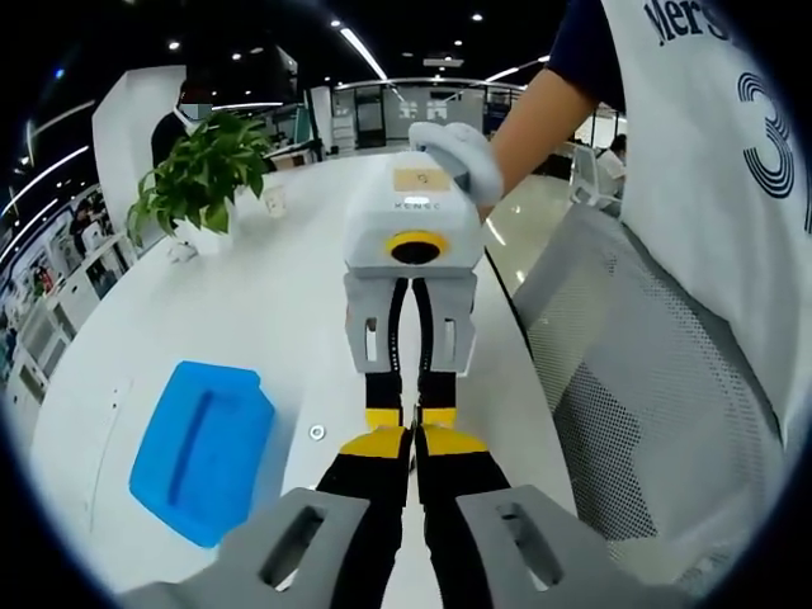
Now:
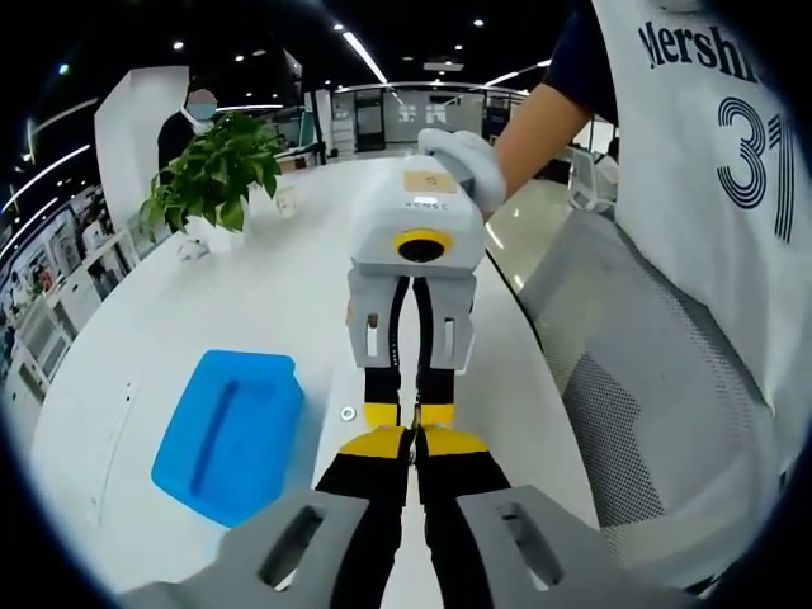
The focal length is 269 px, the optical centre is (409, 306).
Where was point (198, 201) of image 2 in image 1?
[182, 204]
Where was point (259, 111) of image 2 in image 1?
[257, 108]
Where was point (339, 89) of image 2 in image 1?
[339, 86]
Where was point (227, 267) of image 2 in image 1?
[216, 268]
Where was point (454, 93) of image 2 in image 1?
[455, 89]
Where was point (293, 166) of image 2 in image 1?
[291, 164]
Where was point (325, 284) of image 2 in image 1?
[305, 289]
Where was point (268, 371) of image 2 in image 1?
[236, 384]
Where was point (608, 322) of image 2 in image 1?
[609, 334]
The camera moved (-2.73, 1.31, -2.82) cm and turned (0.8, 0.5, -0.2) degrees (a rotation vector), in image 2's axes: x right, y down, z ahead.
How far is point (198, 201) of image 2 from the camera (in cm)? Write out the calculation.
Same point in image 1: (182, 204)
Lens distortion: too large to triangulate
Depth ≈ 39.1 cm
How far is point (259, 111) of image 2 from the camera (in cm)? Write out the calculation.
Same point in image 1: (257, 108)
Lens distortion: too large to triangulate
Depth ≈ 390.1 cm
